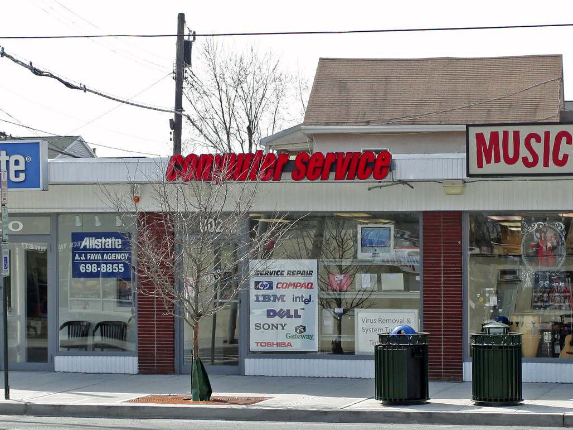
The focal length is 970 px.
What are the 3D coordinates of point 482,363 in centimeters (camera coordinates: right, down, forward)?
(265, 201, 1315)

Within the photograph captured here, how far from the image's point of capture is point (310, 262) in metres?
16.5

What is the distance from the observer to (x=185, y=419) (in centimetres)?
1293

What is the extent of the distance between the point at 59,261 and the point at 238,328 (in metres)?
3.41

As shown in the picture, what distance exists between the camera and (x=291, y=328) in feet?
54.3

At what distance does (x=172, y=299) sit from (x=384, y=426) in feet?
17.0

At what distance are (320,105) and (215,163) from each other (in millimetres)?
12133

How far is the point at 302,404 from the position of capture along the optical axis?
527 inches

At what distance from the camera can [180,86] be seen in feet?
89.3

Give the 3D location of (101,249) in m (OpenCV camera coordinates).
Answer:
(-3.24, 0.60, 17.08)

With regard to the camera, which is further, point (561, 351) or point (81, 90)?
point (81, 90)

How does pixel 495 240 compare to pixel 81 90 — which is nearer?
pixel 495 240

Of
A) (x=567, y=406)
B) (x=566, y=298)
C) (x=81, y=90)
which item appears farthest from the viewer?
(x=81, y=90)

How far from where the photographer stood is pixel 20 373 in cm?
1710

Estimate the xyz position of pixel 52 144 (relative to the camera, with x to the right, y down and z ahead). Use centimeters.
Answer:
(-908, -274, 3781)

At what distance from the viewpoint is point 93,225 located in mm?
17138

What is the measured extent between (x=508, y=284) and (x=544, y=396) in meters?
2.40

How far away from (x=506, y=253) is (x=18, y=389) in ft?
26.6

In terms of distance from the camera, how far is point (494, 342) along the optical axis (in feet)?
43.1

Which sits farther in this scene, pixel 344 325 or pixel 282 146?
pixel 282 146

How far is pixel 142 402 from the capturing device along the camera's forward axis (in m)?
13.6

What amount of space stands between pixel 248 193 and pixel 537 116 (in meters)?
12.3

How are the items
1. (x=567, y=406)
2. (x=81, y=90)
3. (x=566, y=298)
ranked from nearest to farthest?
(x=567, y=406) < (x=566, y=298) < (x=81, y=90)
